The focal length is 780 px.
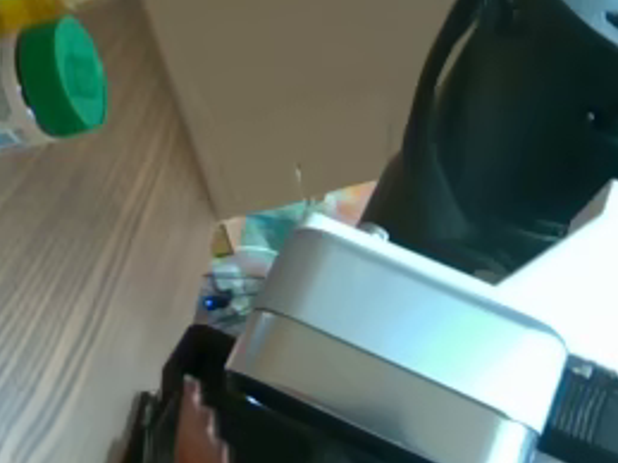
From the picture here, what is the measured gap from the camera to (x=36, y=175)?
521mm

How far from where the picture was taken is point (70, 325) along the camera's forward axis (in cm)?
52.7

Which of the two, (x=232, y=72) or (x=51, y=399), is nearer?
(x=51, y=399)

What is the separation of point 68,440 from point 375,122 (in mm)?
549

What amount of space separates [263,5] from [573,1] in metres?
0.72

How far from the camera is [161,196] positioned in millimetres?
772

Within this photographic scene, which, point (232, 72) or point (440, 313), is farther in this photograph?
point (232, 72)

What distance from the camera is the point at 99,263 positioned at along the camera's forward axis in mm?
596

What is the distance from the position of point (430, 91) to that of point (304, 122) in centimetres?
71.9

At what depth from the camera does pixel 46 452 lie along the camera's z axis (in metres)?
0.47

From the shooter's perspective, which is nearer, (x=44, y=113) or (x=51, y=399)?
(x=44, y=113)

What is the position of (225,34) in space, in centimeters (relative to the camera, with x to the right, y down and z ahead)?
(-9.4, -21.9, 85.3)

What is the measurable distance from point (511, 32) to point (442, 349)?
9.1cm

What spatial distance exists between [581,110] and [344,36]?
0.72 metres

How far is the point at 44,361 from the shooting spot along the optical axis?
19.08 inches

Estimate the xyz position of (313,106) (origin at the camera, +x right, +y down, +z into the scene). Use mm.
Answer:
(3, -146, 903)

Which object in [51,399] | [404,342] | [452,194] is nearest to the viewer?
[404,342]

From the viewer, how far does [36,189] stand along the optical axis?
1.699 feet

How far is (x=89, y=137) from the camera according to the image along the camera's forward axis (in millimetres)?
623

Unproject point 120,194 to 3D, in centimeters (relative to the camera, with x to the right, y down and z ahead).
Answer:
(-16.7, -3.3, 67.0)

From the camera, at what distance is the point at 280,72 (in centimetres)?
87.9

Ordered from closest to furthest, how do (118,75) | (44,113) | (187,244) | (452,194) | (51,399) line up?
(452,194) → (44,113) → (51,399) → (118,75) → (187,244)

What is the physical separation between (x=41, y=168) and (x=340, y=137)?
18.06 inches
